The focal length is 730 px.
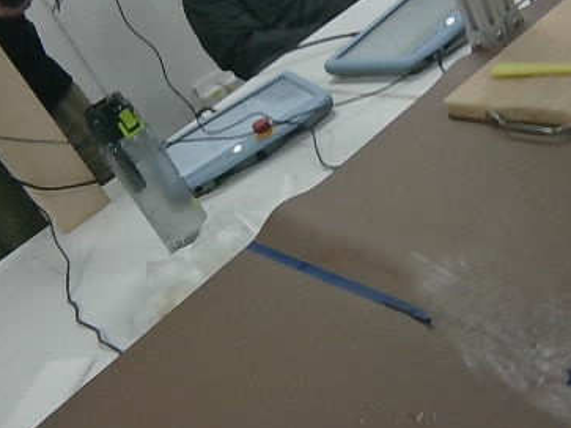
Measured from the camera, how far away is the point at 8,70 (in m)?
1.151

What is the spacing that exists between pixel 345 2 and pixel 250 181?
1000 mm

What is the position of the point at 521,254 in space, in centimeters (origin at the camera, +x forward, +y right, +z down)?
(52.6, 17.1, 2.9)

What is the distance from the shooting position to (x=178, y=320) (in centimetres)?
66.7

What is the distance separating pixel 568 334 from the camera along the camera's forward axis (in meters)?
0.449

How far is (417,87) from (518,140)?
0.453 meters

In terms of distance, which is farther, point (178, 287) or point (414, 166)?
point (178, 287)

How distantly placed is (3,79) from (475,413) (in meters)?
0.958

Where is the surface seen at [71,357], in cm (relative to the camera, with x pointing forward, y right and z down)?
(90.3, -25.5, 17.1)

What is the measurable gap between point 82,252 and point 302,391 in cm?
72.0

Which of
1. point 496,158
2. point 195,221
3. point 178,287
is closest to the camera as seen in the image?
point 496,158

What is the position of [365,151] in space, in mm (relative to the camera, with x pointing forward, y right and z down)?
(763, 84, -65)

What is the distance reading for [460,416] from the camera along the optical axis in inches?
17.33

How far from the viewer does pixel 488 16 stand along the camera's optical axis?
804 mm

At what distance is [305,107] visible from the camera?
1.136m

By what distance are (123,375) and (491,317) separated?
1.047ft

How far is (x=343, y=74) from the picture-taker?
124.4cm

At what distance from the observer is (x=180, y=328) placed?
65.7 centimetres

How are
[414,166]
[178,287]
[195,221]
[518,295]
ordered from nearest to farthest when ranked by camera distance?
[518,295] < [414,166] < [178,287] < [195,221]

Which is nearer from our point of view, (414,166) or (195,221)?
(414,166)

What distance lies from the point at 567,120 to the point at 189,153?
72.9cm

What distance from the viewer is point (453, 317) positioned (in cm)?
50.8

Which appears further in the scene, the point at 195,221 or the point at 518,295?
the point at 195,221
